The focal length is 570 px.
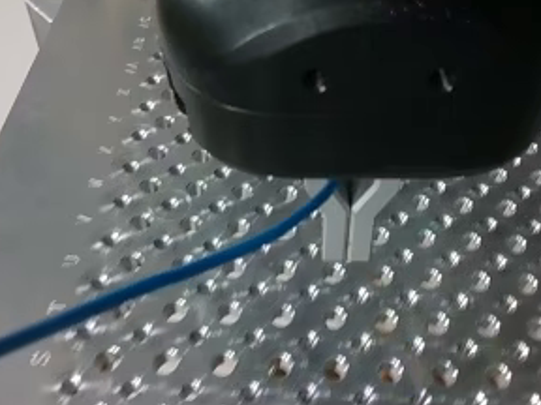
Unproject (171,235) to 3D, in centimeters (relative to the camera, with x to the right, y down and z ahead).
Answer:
(-4.0, 1.4, 23.7)

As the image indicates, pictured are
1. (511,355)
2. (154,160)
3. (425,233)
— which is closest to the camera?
(511,355)

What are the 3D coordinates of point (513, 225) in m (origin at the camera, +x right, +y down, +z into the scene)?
(0.108, 0.010, 0.249)

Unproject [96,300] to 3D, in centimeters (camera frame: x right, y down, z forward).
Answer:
(-6.4, 3.6, 21.3)

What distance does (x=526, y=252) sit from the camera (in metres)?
0.239

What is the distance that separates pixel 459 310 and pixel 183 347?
10.7 cm

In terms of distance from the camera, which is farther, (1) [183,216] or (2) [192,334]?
(1) [183,216]

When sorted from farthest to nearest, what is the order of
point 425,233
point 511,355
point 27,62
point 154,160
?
point 27,62
point 154,160
point 425,233
point 511,355

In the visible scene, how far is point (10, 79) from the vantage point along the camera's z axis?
0.994 feet

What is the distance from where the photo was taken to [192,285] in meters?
0.222

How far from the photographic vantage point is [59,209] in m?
0.244

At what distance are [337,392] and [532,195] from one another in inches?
5.36

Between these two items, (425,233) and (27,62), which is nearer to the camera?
(425,233)

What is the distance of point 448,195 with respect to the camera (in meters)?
0.258

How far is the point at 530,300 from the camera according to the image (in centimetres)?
22.4

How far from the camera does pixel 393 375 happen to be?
0.665ft

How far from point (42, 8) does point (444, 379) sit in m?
0.310

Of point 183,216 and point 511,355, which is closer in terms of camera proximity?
point 511,355

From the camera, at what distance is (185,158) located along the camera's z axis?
26.5 cm

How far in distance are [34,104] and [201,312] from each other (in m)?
0.141

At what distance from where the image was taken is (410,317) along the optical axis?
217 millimetres

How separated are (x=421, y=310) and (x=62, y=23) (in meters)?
0.246

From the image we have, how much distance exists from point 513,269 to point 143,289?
0.151 m
